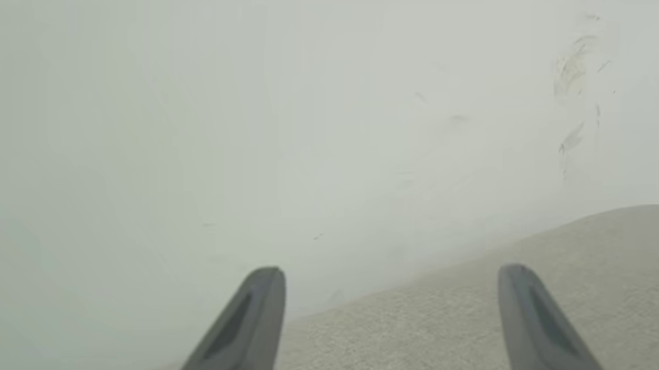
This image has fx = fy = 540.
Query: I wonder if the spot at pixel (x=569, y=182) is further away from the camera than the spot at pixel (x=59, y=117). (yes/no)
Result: yes
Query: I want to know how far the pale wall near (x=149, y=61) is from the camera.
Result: about 15.2 inches
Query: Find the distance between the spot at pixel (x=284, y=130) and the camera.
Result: about 17.6 inches
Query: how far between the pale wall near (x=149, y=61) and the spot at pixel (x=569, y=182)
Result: about 19.8 inches
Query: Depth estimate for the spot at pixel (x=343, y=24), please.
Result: about 17.8 inches
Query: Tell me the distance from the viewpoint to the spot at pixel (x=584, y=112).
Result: about 24.9 inches
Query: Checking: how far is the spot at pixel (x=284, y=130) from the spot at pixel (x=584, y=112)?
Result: about 15.5 inches
